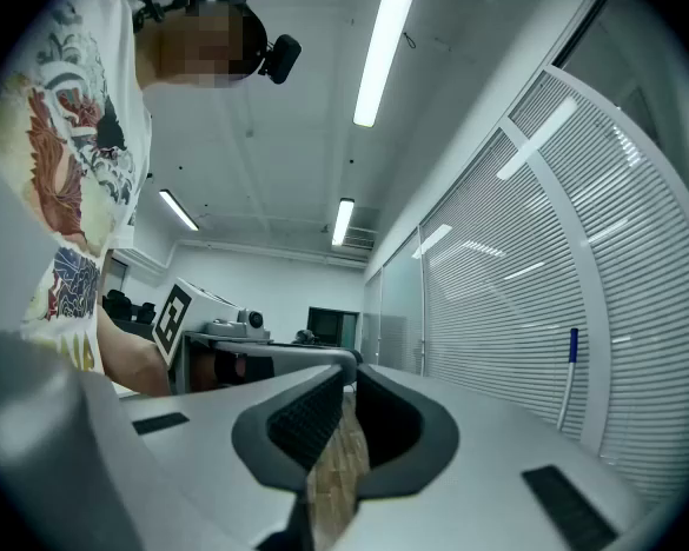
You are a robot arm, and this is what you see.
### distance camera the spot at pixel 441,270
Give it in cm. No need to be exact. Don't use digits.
one hundred fifty-one centimetres

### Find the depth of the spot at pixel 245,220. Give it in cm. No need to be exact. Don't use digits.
four hundred eleven centimetres

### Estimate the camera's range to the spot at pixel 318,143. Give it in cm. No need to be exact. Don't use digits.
two hundred forty-three centimetres

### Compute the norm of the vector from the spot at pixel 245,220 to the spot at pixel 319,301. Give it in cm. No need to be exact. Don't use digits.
two hundred eighty-five centimetres

